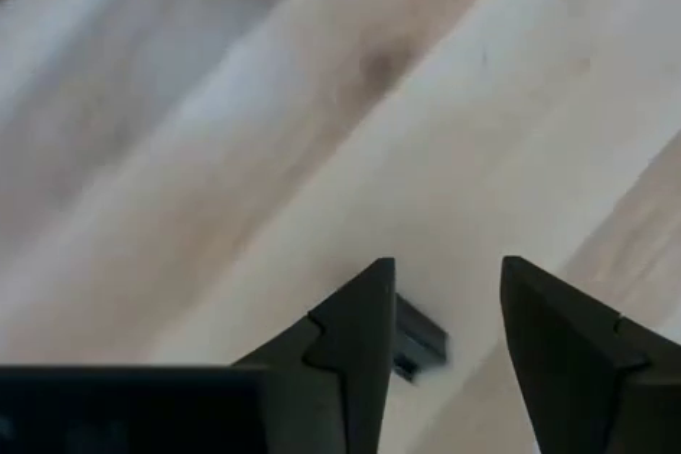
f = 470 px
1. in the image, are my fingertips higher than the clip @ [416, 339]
Yes.
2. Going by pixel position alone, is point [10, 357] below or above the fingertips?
In the photo, point [10, 357] is below the fingertips.
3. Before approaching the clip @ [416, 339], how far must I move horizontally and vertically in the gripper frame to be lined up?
Move the gripper 0.8cm left and 4.1cm down.
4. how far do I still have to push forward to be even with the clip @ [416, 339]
Something like 3.3cm.
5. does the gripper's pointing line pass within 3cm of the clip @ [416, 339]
No.
